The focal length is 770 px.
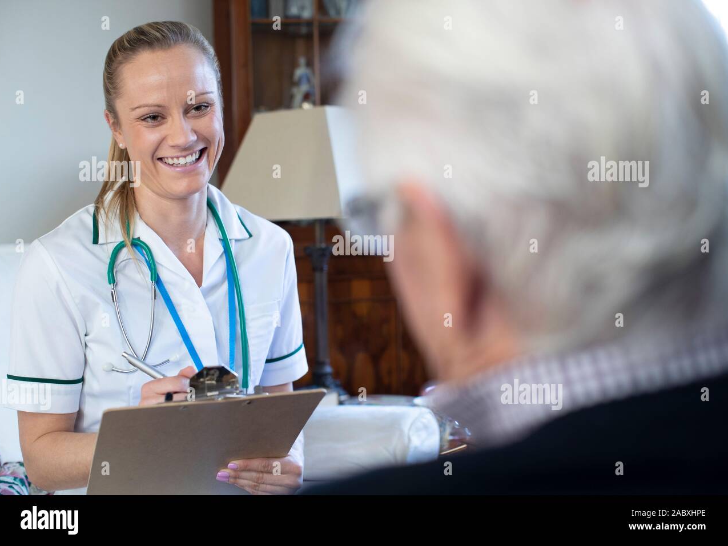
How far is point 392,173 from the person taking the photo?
15.9 inches

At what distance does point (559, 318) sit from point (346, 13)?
88.8 inches

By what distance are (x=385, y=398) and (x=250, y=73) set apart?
1.13 metres

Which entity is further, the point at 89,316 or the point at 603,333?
the point at 89,316

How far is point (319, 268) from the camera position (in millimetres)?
1975

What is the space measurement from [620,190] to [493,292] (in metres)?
0.08

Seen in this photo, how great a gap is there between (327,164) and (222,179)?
754mm

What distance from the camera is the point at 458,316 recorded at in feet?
1.38

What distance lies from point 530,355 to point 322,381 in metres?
1.50

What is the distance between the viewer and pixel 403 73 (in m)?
0.39

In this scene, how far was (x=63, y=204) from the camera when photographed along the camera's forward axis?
1.77 m

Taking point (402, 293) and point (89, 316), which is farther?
point (89, 316)

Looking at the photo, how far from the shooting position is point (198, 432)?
79 cm

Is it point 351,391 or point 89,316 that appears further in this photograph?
point 351,391

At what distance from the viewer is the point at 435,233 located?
0.40 m

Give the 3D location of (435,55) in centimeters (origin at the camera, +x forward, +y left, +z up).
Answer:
(38, -4, 11)

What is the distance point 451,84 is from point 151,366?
70 cm

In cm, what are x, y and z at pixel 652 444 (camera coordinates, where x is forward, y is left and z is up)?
(41, -15, -9)

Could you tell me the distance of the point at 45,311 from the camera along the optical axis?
93 centimetres

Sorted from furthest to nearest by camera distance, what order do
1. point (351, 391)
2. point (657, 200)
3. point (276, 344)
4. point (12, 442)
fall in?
point (351, 391) → point (12, 442) → point (276, 344) → point (657, 200)

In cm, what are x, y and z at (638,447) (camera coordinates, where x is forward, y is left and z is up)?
(40, -14, -9)

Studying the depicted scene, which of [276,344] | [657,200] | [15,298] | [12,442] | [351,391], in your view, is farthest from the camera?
[351,391]

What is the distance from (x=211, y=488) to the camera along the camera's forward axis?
859 mm
